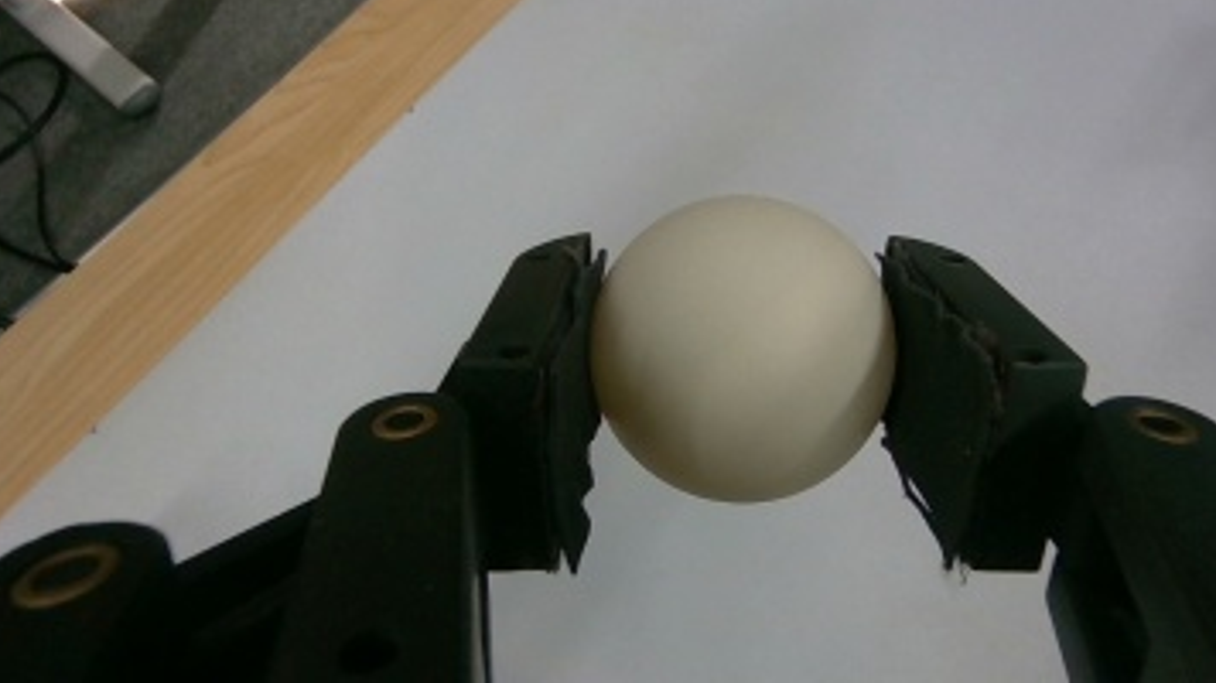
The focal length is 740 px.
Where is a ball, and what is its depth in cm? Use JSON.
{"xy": [742, 336], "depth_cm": 8.6}
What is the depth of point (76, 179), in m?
1.182
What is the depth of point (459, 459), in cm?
6.6
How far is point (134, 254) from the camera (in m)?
0.378
